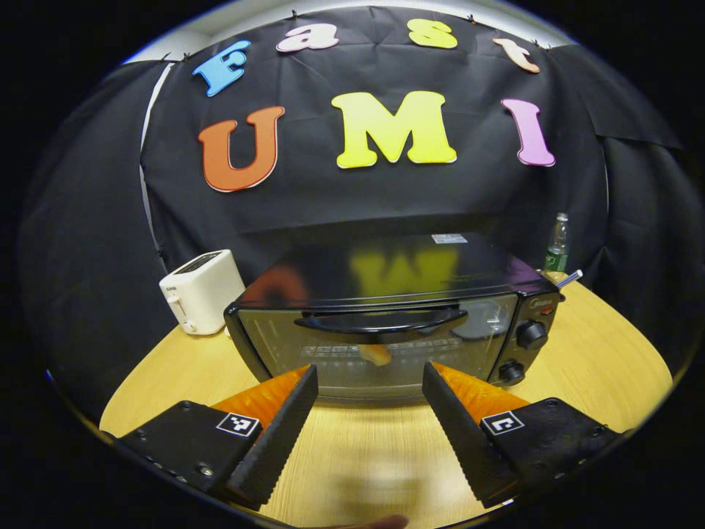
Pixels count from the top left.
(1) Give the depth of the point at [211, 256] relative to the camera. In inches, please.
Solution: 19.4 inches.
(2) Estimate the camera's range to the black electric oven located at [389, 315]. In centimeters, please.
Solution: 16.0 centimeters.
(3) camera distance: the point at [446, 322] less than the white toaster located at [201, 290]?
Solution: Yep.
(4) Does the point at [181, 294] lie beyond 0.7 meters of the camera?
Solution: Nope.
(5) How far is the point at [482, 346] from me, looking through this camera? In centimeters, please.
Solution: 17.5 centimeters.
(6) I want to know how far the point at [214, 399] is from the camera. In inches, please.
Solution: 10.0 inches.
